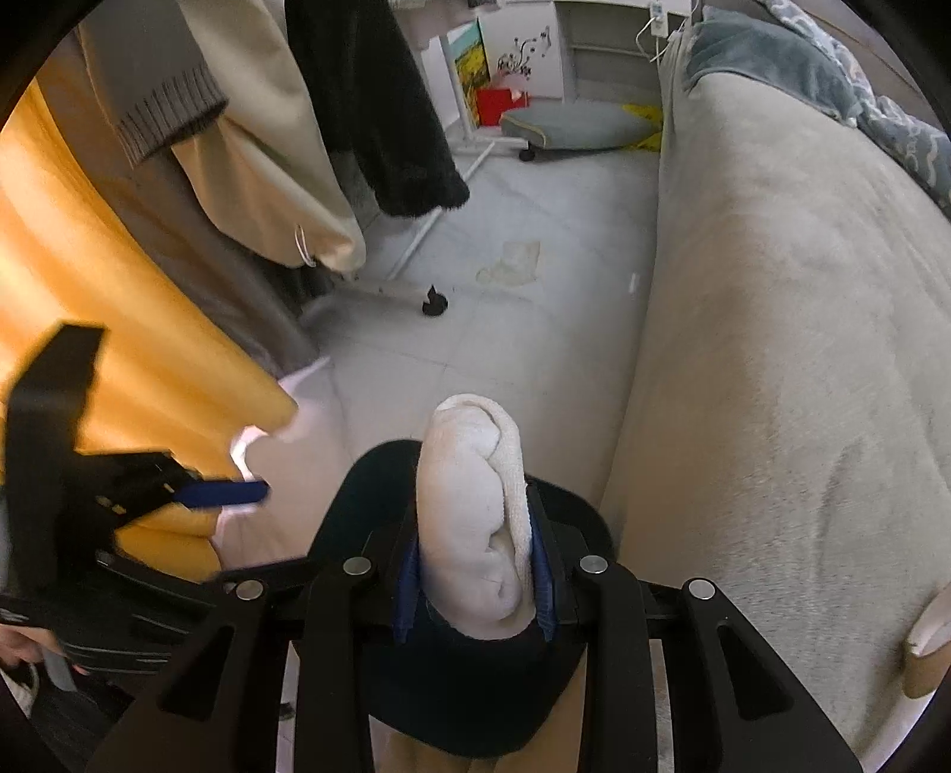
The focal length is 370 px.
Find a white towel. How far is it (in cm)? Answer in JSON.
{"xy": [470, 476], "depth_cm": 9.4}
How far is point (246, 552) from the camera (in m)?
0.557
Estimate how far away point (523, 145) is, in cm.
89.5
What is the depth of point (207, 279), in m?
0.422
